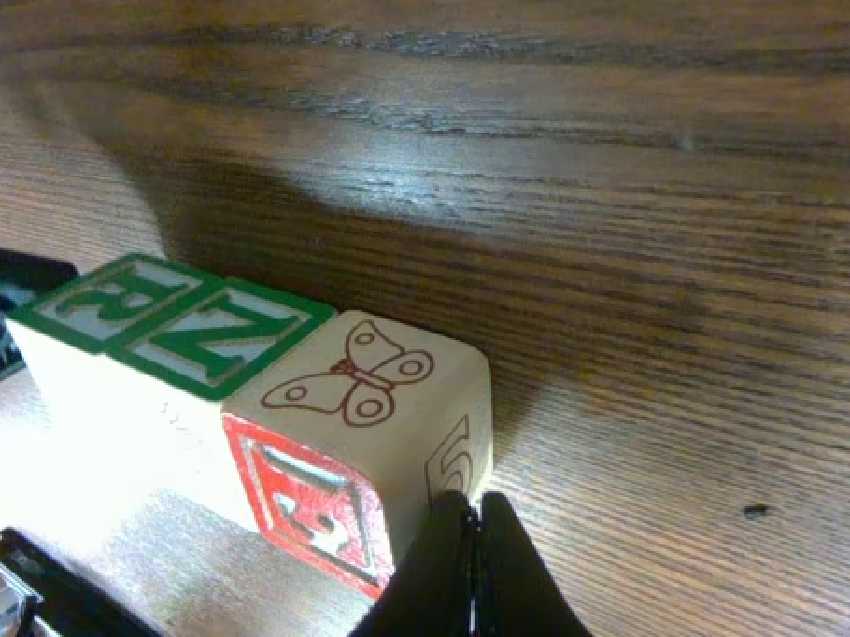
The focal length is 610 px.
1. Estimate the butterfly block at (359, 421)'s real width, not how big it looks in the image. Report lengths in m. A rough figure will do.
0.03 m
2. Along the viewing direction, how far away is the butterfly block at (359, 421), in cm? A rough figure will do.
9 cm
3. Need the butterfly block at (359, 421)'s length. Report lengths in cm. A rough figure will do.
5 cm
